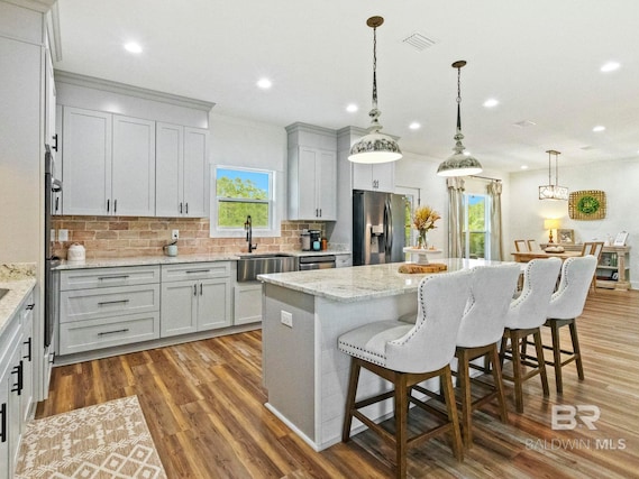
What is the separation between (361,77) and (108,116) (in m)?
2.60

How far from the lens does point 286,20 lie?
8.54ft

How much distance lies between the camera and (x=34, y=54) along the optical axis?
89.8 inches

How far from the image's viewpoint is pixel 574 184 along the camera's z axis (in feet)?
27.5

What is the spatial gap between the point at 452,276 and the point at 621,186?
330 inches

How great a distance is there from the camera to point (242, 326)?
14.2ft

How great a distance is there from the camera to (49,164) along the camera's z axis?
239cm

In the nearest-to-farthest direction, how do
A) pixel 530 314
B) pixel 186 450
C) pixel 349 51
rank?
pixel 186 450 → pixel 530 314 → pixel 349 51

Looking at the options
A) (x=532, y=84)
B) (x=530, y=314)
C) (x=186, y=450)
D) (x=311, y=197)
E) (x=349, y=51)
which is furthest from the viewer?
(x=311, y=197)

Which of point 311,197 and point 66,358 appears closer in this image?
point 66,358

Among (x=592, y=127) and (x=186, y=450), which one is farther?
(x=592, y=127)

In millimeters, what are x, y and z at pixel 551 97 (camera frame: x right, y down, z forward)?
(2592, -1595, 4141)

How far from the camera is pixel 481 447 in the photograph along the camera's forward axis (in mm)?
2081

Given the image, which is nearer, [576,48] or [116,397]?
[116,397]

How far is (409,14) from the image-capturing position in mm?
2540

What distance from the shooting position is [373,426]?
6.16 ft

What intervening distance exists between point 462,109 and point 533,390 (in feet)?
10.7

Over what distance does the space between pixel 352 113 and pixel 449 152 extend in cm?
310

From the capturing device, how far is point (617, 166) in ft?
25.7

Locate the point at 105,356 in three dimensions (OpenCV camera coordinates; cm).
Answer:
(-207, 113, 338)

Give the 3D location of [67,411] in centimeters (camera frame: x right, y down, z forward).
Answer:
(-170, 116, 235)

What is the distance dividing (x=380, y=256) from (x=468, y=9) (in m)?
3.38

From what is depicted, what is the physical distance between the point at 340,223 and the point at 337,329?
134 inches
